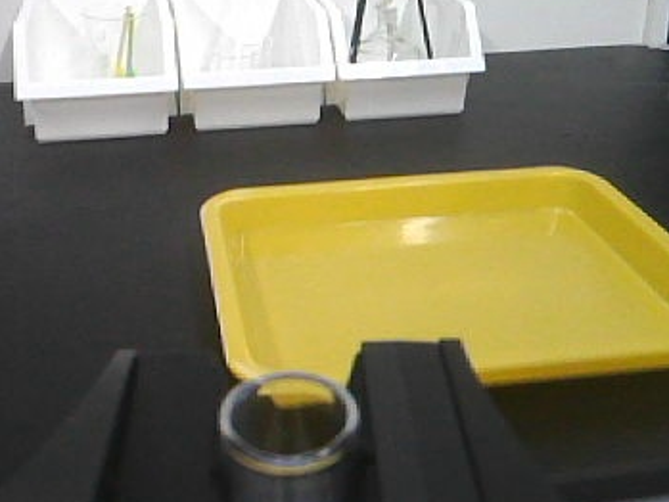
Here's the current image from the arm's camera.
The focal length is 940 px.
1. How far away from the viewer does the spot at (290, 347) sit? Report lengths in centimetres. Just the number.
63.4
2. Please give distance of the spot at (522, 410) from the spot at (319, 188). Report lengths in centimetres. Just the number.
27.3
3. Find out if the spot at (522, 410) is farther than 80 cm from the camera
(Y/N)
N.
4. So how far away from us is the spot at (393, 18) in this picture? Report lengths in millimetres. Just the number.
1060
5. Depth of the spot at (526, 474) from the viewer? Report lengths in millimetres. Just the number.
97
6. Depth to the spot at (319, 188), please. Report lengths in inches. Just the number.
30.6
